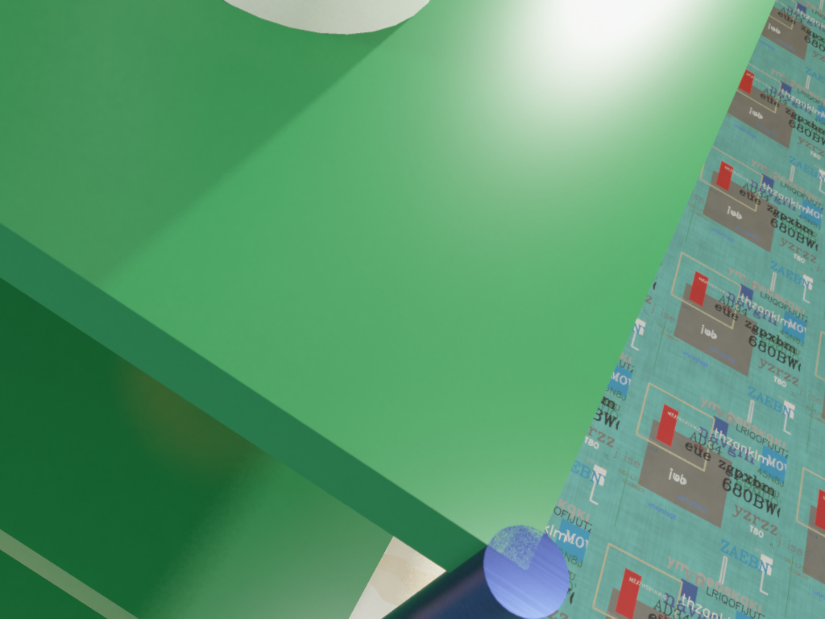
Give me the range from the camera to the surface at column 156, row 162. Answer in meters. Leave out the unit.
0.181
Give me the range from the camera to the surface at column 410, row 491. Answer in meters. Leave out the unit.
0.168
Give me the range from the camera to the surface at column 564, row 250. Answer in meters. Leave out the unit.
0.206
